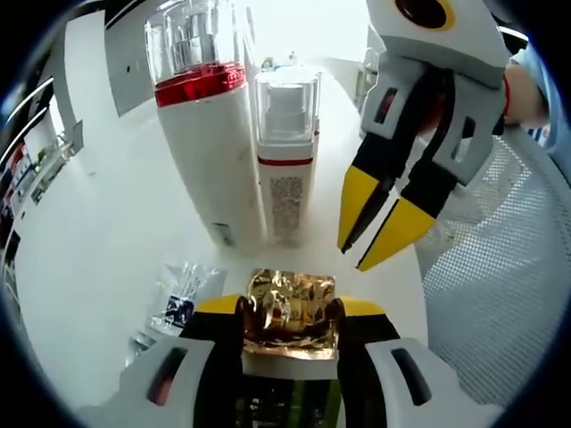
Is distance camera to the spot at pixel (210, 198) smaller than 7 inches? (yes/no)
Yes
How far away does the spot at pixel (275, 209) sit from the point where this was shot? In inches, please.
4.5
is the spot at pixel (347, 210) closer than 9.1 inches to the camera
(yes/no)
Yes
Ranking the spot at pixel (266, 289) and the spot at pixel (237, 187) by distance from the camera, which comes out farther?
spot at pixel (266, 289)
